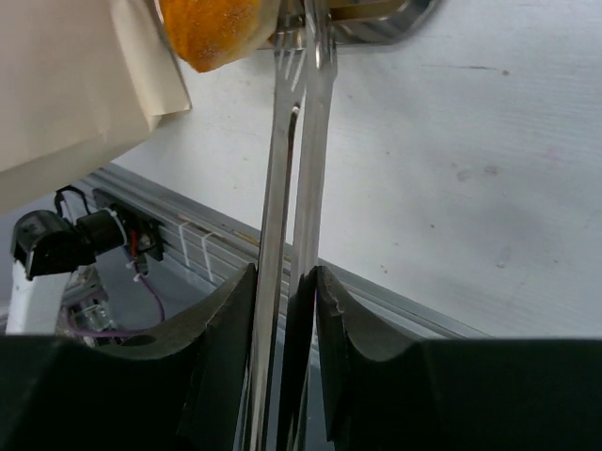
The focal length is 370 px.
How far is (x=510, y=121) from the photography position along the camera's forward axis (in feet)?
0.593

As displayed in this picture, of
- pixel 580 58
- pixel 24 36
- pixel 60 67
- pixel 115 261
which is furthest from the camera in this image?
pixel 115 261

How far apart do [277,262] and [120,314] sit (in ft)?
2.823

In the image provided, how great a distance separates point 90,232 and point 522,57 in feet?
1.808

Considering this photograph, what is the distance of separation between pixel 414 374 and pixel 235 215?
0.350 metres

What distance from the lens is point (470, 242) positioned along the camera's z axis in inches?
8.63

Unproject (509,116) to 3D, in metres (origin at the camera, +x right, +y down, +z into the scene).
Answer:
(0.103, -0.057, 0.180)

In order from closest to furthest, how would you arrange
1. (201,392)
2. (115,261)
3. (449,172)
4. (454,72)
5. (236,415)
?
(201,392) → (236,415) → (454,72) → (449,172) → (115,261)

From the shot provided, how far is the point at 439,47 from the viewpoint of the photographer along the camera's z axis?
0.620ft

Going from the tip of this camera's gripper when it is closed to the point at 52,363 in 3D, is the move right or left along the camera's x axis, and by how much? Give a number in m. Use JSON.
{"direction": "left", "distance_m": 0.016}

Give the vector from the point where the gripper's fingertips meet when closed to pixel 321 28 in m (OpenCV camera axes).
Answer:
(0.015, -0.104, 0.009)

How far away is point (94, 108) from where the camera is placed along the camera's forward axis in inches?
11.67

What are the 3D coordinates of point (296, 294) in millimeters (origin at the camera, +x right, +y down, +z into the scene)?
(-2, 23, 136)

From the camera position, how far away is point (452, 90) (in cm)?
19.3

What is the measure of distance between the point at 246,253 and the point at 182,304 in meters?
0.235

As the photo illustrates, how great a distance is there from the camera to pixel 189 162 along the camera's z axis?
0.393 m

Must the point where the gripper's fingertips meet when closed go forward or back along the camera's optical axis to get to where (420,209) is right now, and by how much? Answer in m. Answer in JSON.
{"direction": "forward", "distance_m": 0.084}

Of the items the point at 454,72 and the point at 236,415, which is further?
the point at 454,72

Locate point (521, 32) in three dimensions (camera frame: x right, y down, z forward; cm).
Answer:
(9.9, -9.0, 16.4)

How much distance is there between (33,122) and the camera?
0.866 feet

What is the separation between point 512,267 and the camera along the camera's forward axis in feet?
0.683

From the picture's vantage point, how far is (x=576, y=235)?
7.12 inches

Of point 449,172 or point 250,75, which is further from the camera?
point 250,75

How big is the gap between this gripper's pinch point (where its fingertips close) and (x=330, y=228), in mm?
148

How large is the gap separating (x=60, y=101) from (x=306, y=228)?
248 millimetres

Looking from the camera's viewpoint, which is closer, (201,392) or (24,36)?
(201,392)

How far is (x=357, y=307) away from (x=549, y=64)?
0.149m
